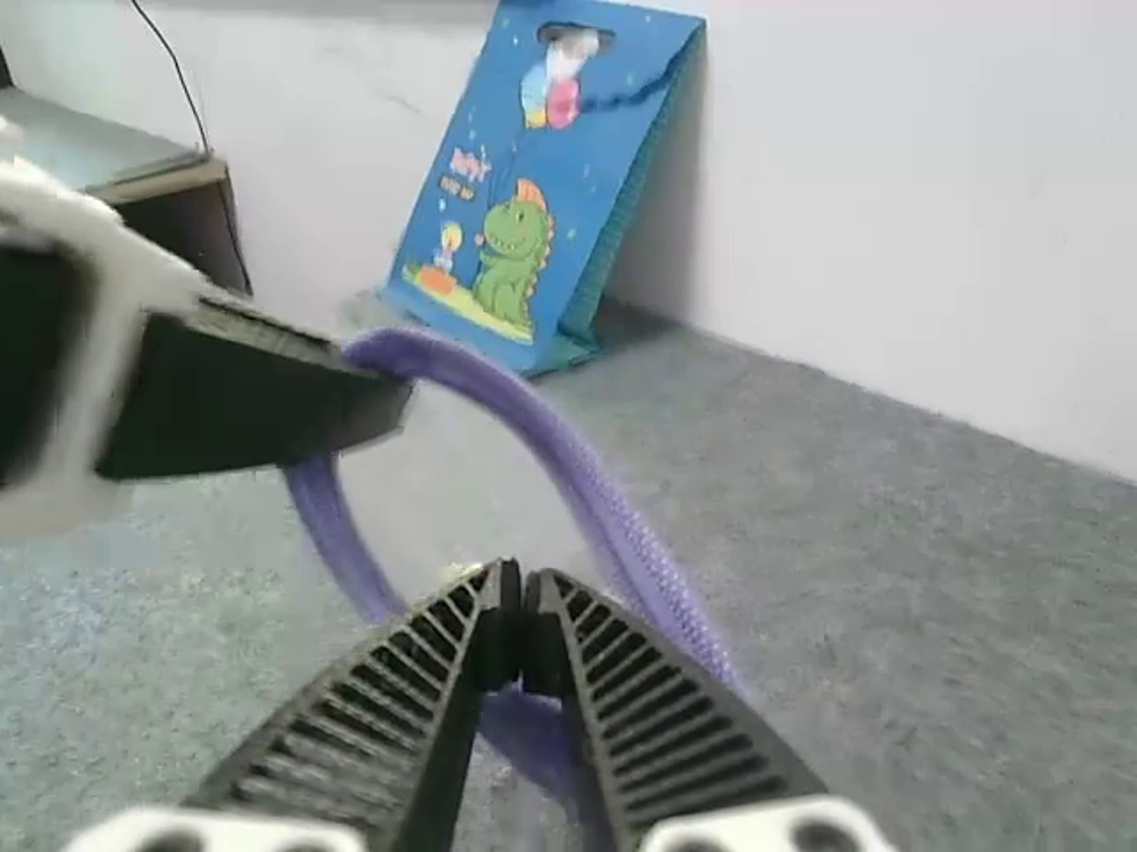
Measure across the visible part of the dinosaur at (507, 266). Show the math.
Physical span ≈ 9.8 cm
Edge pixels: (495, 314), (530, 182)
Span in pixels = √((530 − 495)² + (314 − 182)²) = 137 px
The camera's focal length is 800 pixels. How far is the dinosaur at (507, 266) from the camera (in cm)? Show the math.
Distance = focal length × physical span / span in pixels = 800 × 9.8 / 137 = 57.2 cm
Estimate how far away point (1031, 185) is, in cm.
42.3
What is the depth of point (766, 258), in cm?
55.3
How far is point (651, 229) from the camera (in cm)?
61.5
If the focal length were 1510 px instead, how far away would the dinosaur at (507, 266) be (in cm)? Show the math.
Distance = focal length × physical span / span in pixels = 1510 × 9.8 / 137 = 108.0 cm
